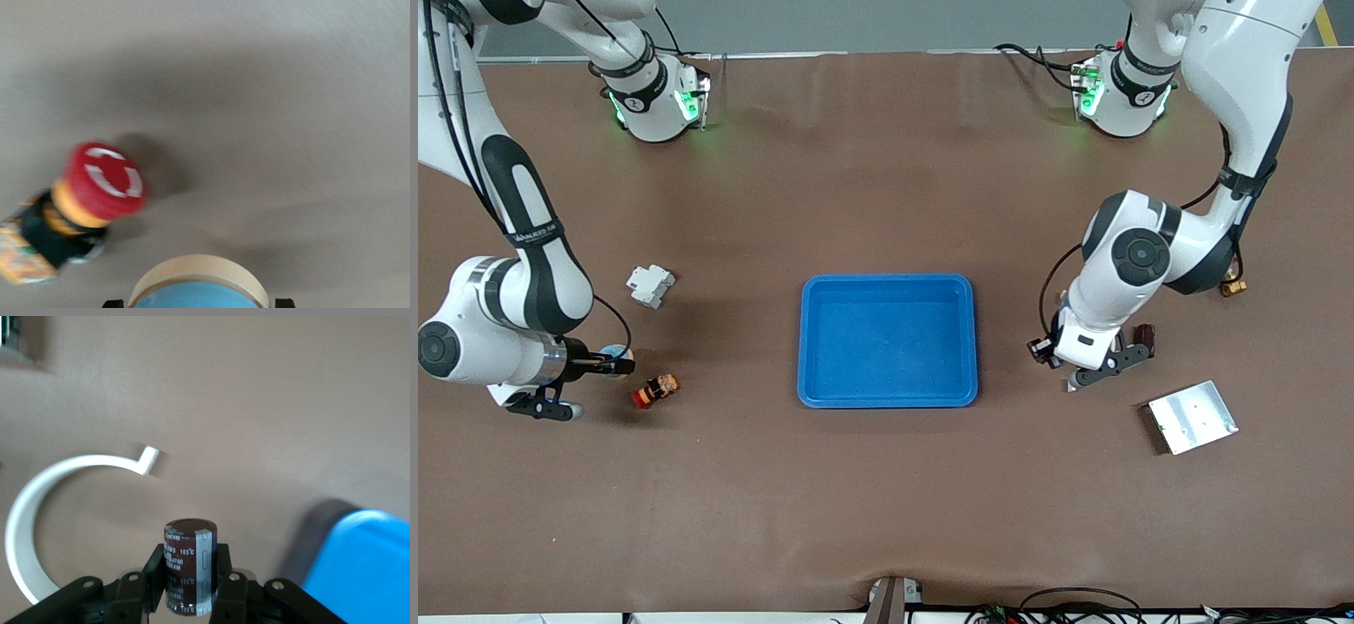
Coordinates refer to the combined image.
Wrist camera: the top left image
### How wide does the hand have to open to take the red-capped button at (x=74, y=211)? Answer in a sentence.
My estimate is 3.9 cm.

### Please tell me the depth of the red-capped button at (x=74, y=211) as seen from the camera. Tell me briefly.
16.2 cm.

